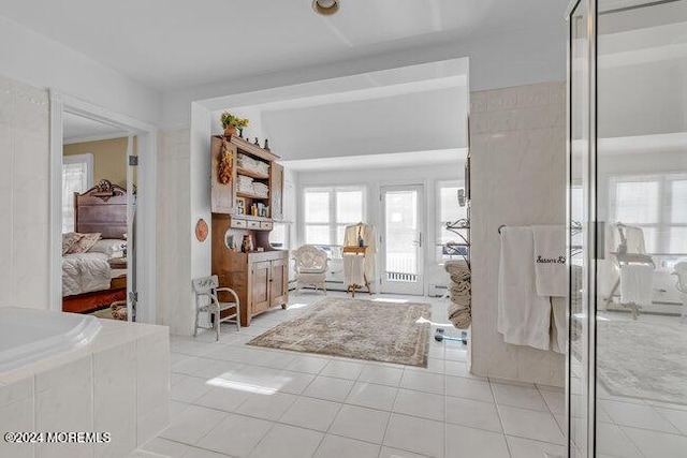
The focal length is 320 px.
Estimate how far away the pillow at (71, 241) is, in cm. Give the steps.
Edges: (69, 232), (69, 253)
Physical span ≈ 28.5 cm
Apparent span = 253 - 232 = 21 px
Depth = focal length × physical span / apparent span = 320 × 28.5 / 21 = 434.3 cm
